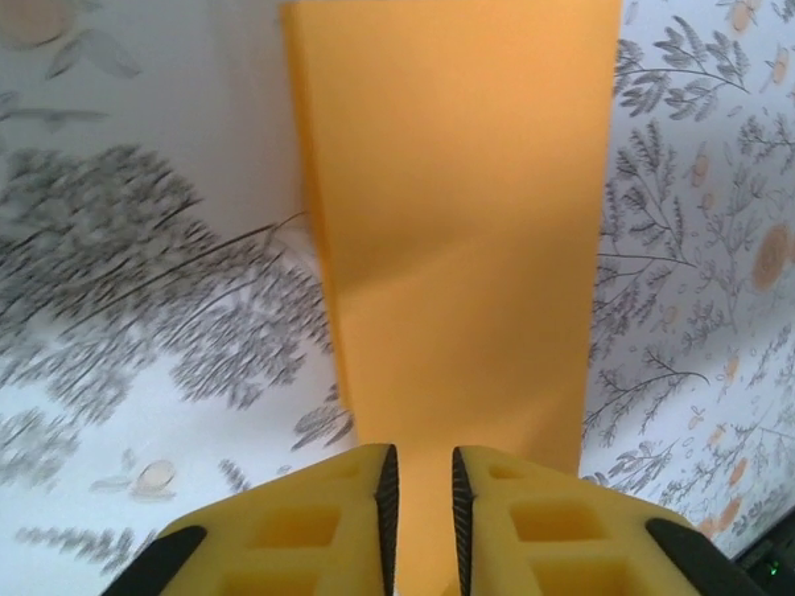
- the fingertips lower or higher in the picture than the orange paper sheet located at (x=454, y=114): lower
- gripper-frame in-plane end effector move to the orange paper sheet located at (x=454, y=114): right: 0.7 centimeters, up: 5.3 centimeters
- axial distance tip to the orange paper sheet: 6.2 centimeters
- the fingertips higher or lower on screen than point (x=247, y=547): higher
